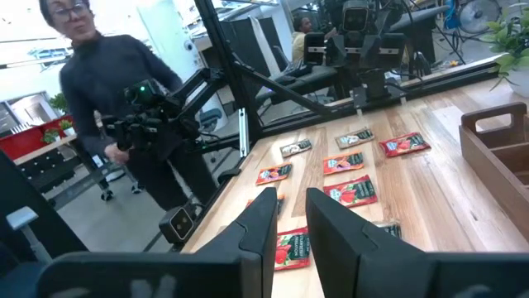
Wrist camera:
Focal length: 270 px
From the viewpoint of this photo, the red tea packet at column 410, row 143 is 47.9 cm away.
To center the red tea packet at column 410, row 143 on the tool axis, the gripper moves 24.8 cm to the right and 10.0 cm down.
